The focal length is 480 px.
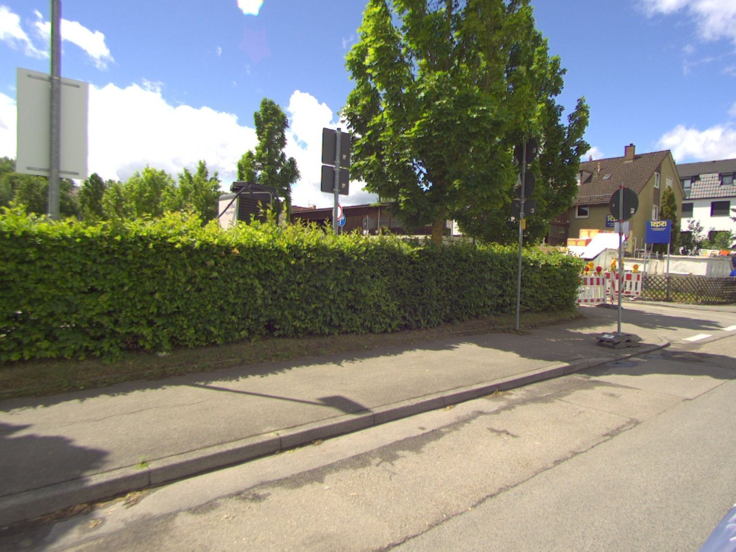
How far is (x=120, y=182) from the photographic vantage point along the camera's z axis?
47.9m

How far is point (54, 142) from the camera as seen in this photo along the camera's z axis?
18.8 ft

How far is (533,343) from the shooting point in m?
8.66

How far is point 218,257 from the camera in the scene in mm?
6283

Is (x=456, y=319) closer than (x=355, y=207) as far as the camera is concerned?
Yes

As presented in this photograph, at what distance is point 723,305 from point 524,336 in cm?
1402

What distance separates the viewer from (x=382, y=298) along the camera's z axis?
8.26 m

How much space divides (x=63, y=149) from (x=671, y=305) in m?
19.4

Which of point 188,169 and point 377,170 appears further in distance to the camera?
point 188,169

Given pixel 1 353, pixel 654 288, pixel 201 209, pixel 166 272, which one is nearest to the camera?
pixel 1 353

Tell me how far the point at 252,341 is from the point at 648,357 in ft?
21.3

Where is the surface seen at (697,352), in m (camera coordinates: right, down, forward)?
(5.91, 1.33, 8.71)

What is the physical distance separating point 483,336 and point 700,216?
50523mm

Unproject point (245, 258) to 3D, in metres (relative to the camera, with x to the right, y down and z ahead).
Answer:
(-1.70, -0.23, 6.63)

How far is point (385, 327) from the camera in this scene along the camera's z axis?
859 centimetres

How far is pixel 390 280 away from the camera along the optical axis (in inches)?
327

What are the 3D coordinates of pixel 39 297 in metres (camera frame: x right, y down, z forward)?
(-3.52, 0.21, 5.13)

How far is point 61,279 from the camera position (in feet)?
17.1

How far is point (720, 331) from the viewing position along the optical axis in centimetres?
1178

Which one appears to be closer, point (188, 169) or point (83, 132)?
point (83, 132)

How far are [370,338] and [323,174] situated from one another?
278 cm

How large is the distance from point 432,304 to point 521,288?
3.14 metres

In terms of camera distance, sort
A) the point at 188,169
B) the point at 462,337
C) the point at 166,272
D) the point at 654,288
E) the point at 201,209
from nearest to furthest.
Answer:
1. the point at 166,272
2. the point at 201,209
3. the point at 462,337
4. the point at 654,288
5. the point at 188,169
